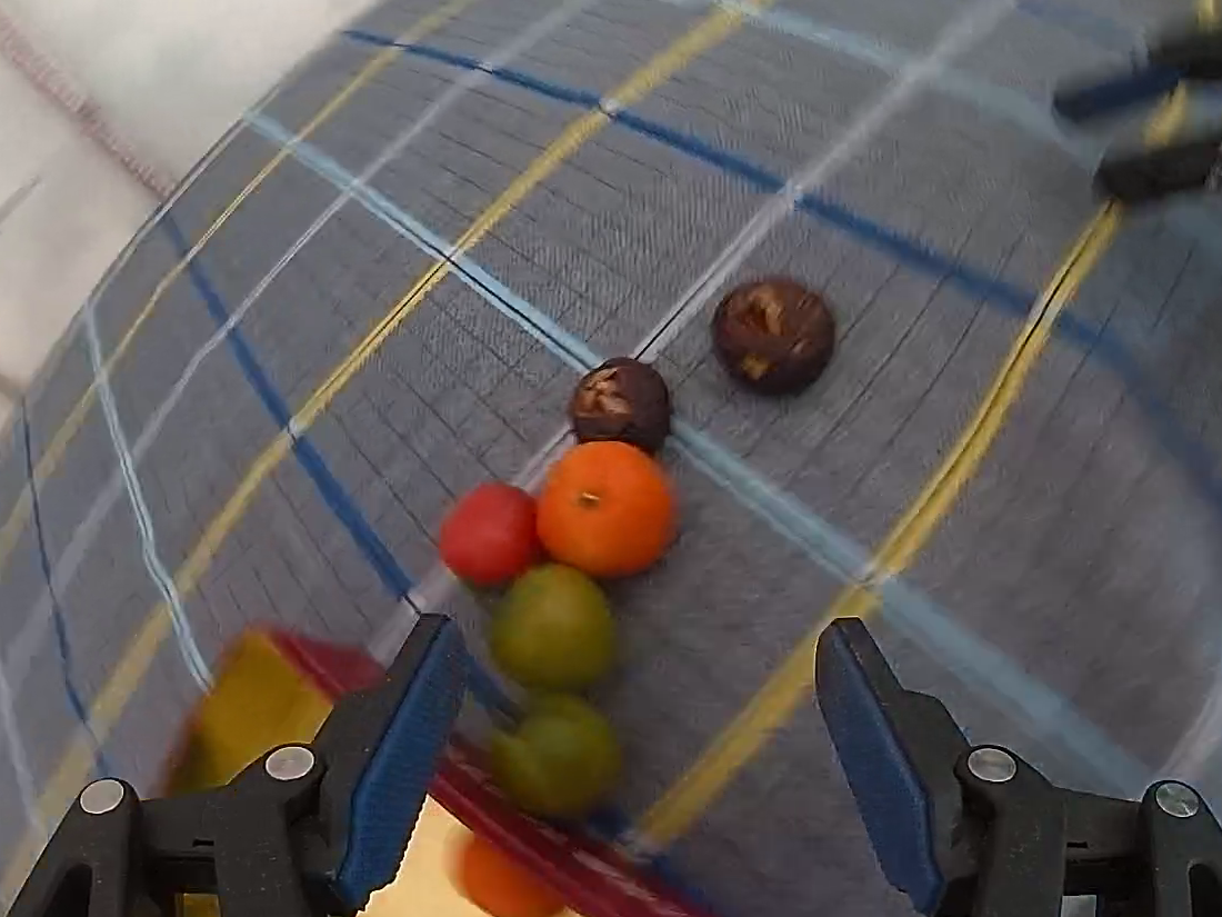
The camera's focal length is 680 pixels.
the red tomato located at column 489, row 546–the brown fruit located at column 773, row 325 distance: 10.8 centimeters
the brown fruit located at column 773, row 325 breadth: 3.9 centimeters
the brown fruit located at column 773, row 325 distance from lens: 20.2 centimeters
